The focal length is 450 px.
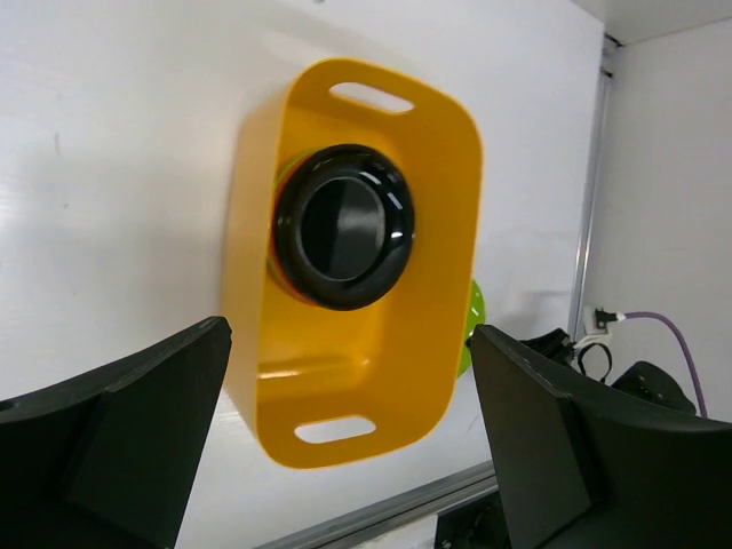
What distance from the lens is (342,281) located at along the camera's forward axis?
0.419 m

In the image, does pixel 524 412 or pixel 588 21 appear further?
pixel 588 21

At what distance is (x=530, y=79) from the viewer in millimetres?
618

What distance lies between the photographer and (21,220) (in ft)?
1.022

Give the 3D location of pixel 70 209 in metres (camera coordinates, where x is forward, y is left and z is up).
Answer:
(0.328, 0.218, 0.051)

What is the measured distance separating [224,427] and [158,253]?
17.4cm

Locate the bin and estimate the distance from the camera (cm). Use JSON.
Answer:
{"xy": [440, 159], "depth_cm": 44.3}

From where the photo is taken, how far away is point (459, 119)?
40.4cm

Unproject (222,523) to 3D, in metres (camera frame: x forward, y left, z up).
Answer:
(0.435, 0.140, -0.239)

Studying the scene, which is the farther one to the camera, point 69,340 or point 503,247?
point 503,247

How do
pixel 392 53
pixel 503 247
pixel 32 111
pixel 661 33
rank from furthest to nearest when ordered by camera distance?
1. pixel 661 33
2. pixel 503 247
3. pixel 392 53
4. pixel 32 111

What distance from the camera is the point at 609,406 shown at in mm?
77

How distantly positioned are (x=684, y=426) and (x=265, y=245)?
10.27 inches

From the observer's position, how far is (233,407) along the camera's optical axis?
42.6 cm

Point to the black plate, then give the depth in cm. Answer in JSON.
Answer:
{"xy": [342, 227], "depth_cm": 41.0}

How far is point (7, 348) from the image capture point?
1.039ft

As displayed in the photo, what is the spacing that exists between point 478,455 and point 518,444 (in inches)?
24.44

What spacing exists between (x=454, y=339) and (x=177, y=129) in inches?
12.18

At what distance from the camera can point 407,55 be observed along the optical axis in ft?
1.603
